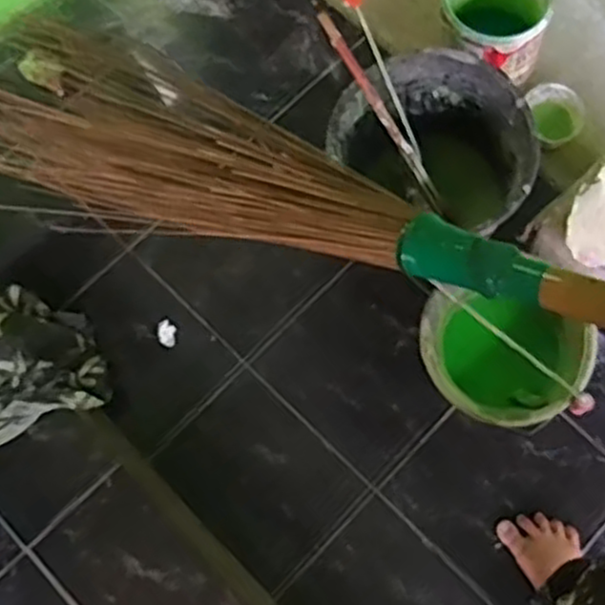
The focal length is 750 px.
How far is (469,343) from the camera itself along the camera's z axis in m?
1.144

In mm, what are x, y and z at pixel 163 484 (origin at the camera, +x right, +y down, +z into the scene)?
(-217, 291, 1252)

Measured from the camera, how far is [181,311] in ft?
4.491

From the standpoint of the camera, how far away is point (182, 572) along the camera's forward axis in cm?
114.1

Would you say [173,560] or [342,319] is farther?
[342,319]

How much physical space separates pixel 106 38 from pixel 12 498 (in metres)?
0.891

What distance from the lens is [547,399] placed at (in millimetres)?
1088

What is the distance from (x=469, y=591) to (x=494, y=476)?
182 millimetres

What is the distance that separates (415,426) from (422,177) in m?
0.415

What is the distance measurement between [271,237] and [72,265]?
0.780 m

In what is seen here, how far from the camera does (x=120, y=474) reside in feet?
3.983

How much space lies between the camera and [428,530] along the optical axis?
120.6 cm

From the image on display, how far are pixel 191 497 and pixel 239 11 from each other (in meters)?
0.920

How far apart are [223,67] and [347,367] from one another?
65.7cm

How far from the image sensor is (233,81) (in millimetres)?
1505

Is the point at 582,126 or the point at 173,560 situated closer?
the point at 173,560

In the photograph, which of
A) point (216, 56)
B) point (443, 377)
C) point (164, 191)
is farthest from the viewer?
point (216, 56)

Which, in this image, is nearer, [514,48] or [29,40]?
[514,48]

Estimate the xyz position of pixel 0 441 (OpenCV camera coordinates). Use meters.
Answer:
(-0.458, 0.213, 1.237)

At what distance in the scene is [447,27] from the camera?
4.177 feet

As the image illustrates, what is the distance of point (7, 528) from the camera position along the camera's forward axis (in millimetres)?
1206

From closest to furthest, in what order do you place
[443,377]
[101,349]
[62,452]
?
[443,377]
[62,452]
[101,349]

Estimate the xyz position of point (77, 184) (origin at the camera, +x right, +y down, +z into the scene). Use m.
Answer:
(-0.236, -0.126, 0.843)
